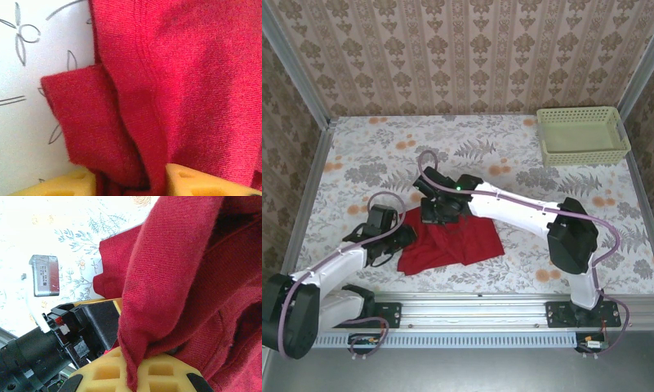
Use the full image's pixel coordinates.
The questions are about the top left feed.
The z-distance from the camera to pixel column 90, row 117 is 0.080 m.
Subtracting the depth of pixel column 72, row 183 from that of pixel column 232, row 33 gives 0.033 m.
The depth of the shirt @ column 199, row 70 is 0.104 m.
Pixel column 244, row 76 is at a depth of 0.106 m.
Judging by eye, pixel column 77, row 61 is 0.086 m from the camera.
